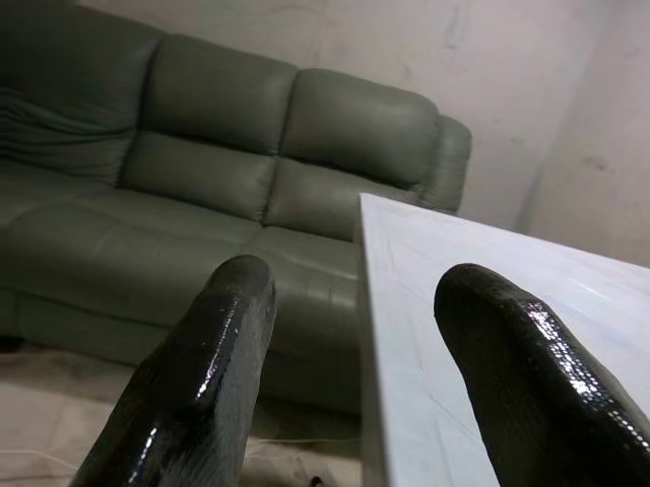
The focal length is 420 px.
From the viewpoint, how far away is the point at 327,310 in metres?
0.902

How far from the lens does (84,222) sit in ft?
3.022

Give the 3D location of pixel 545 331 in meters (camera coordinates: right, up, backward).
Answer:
(0.036, -0.015, -0.068)

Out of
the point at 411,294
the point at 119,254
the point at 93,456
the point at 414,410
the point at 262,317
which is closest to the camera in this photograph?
the point at 93,456

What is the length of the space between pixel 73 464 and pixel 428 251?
846 millimetres

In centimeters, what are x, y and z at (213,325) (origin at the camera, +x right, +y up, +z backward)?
(-1.9, -1.4, -6.8)

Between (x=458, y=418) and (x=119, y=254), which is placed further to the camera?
(x=119, y=254)

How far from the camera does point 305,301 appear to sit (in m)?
0.896

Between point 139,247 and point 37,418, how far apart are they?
44.3 centimetres

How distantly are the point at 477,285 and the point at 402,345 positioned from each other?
0.246 m

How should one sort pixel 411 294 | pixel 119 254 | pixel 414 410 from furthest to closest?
pixel 119 254 > pixel 411 294 > pixel 414 410

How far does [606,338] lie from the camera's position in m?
0.451

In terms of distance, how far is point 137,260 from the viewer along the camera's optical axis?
87.5cm

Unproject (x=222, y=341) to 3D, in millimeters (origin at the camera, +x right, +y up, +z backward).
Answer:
(-17, -16, -65)

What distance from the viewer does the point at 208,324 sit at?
69 millimetres

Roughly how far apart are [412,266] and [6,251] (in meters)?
0.854

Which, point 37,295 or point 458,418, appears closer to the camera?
point 458,418

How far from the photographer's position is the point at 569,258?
2.447 ft

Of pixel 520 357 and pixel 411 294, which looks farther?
pixel 411 294

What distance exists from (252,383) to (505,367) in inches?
1.82

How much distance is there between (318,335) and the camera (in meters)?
0.899

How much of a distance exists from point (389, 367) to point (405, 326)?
0.230ft

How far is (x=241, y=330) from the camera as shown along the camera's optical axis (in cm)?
6.9
